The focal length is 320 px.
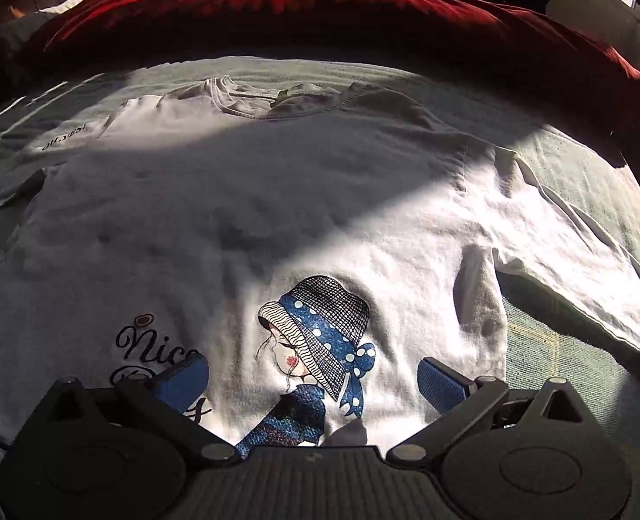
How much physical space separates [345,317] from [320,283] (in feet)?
0.086

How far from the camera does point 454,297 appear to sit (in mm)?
196

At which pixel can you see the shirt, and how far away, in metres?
[308,193], 0.238 metres

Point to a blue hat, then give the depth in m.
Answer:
(321,336), 0.177 m

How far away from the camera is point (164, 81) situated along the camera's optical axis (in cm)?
41.8

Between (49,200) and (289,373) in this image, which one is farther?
(49,200)

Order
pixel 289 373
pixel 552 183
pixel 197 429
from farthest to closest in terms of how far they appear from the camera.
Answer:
pixel 552 183, pixel 289 373, pixel 197 429

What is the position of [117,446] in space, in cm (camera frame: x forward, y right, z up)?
(4.7, -4.0, -3.6)

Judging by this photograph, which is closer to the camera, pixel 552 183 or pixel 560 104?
pixel 552 183

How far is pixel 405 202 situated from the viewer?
0.238 metres

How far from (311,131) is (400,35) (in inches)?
12.94

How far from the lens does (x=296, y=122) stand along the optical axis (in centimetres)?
30.1

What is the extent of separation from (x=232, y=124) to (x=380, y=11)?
1.157ft

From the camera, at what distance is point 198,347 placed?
0.169 metres

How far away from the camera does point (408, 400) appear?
0.157m

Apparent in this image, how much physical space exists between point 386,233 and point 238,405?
14.3cm

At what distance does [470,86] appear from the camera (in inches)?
16.06

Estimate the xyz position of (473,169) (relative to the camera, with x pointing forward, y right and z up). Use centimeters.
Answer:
(27.6, 14.5, 8.8)

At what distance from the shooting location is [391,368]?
16.7 centimetres
